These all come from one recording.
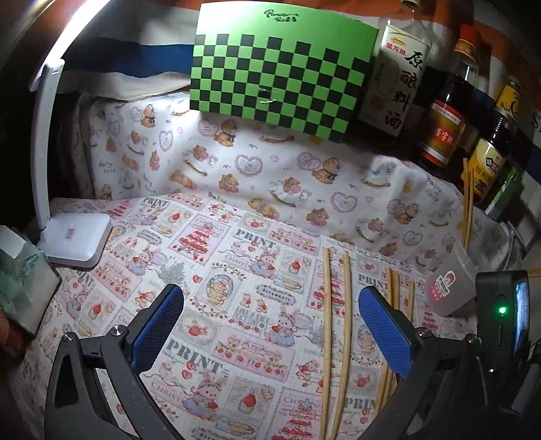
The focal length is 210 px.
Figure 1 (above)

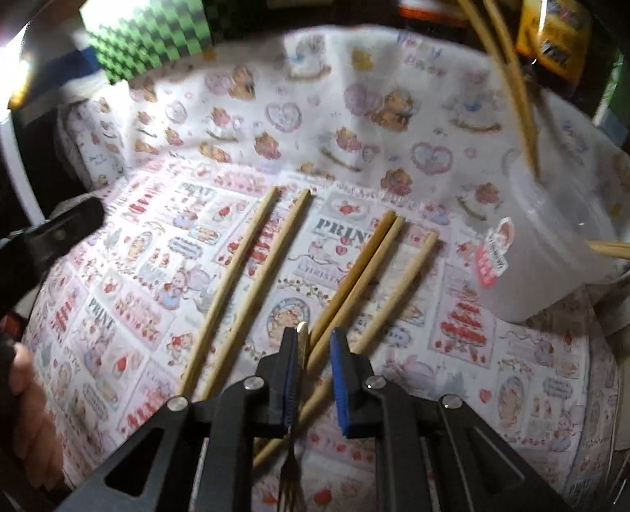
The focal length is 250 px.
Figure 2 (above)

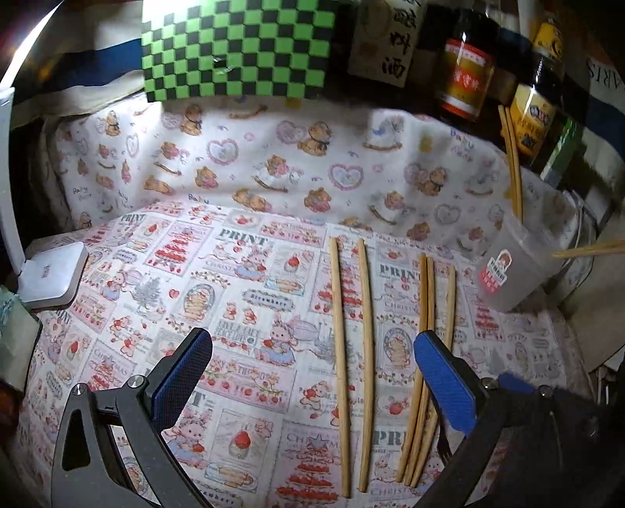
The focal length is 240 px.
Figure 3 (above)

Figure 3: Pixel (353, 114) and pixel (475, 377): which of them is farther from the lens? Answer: Pixel (353, 114)
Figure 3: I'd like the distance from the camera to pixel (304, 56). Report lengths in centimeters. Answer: 13.3cm
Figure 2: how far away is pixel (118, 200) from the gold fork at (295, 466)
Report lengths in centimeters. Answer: 36.1cm
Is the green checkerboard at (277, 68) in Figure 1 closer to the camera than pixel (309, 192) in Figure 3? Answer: Yes
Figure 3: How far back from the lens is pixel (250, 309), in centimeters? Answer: 19.4cm
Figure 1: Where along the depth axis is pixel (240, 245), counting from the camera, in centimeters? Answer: 26.0cm
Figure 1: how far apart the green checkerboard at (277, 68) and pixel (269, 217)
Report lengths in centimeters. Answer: 20.7cm
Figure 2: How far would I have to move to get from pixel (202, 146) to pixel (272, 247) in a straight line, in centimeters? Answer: 17.4cm
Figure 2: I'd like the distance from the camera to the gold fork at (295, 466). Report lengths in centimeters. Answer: 10.9cm
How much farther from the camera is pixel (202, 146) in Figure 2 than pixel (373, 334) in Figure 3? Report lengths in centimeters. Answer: 6.7cm
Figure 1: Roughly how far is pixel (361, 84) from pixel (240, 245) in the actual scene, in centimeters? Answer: 22.8cm
